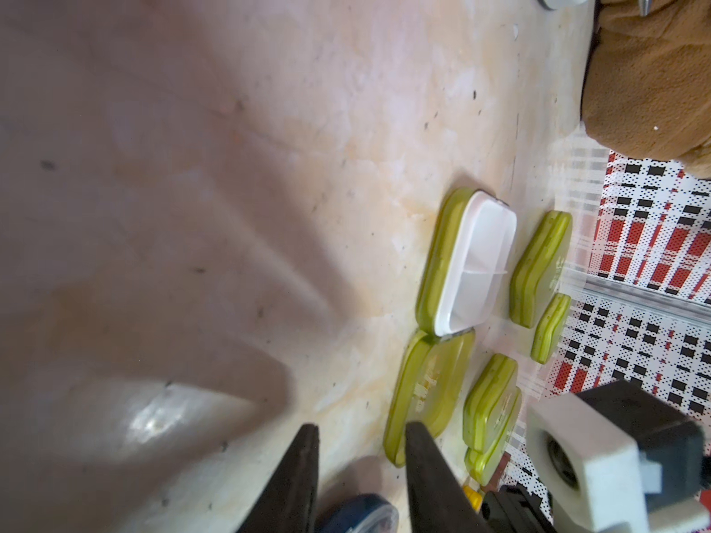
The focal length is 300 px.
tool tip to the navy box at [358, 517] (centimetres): 7
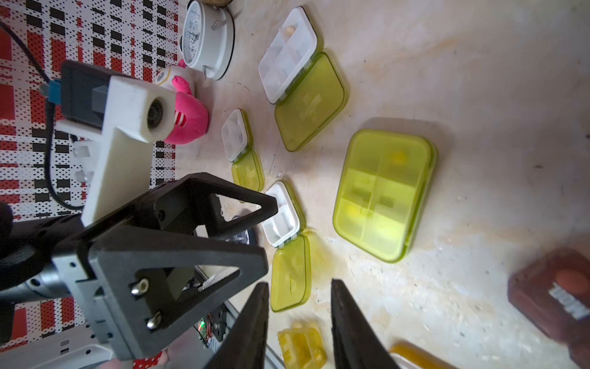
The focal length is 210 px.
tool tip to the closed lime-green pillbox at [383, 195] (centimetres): 11
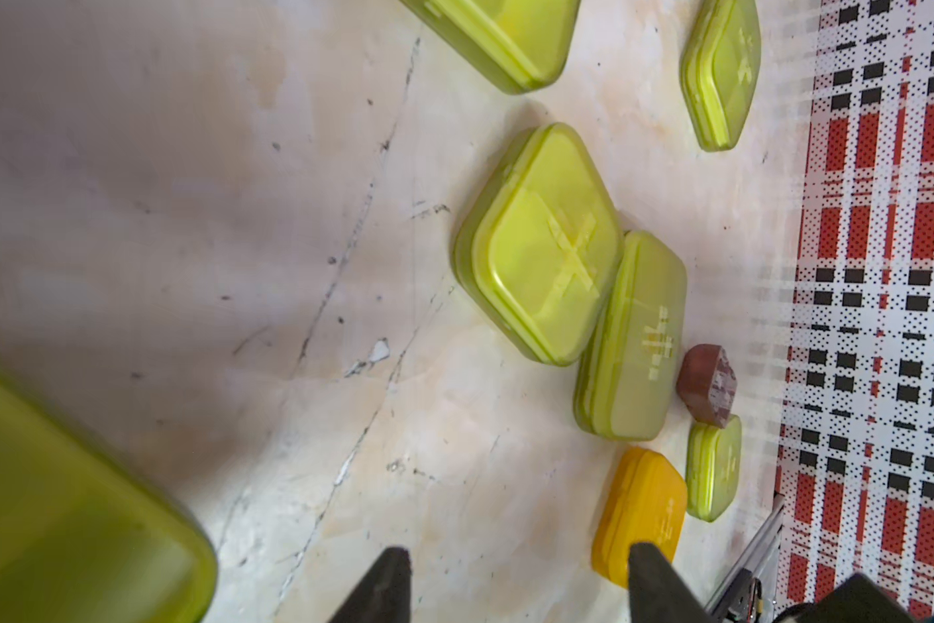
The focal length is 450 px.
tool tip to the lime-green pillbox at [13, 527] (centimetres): 8
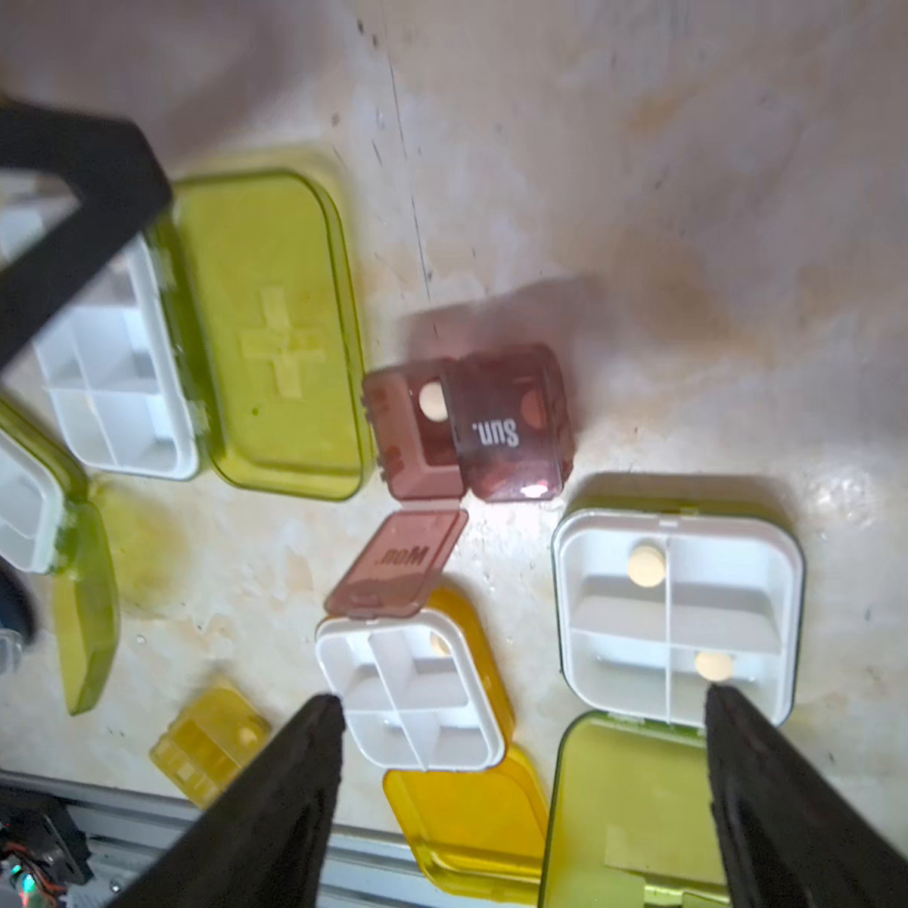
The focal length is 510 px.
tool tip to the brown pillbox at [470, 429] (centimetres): 7
